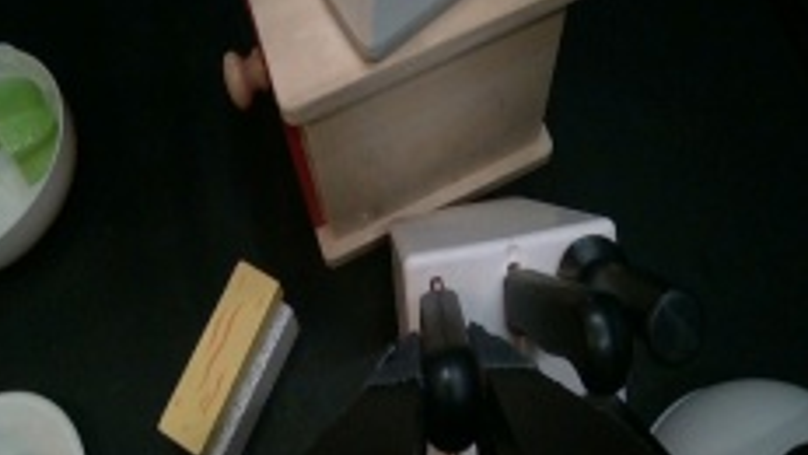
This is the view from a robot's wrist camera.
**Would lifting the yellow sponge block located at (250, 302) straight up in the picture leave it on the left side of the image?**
yes

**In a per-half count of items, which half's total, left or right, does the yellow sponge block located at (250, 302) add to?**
left

